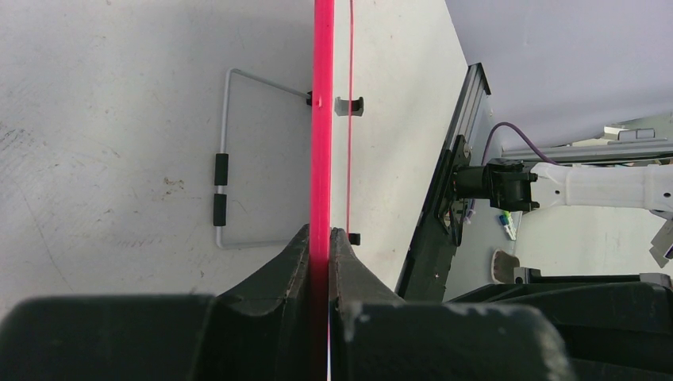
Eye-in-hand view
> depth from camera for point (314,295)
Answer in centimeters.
around 10.3 cm
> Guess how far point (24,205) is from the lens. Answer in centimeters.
around 19.3 cm
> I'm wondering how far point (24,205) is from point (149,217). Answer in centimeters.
around 6.9 cm
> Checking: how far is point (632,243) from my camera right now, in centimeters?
around 222.1 cm
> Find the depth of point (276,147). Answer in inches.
around 13.2 in
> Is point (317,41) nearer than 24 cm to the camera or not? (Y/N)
Y
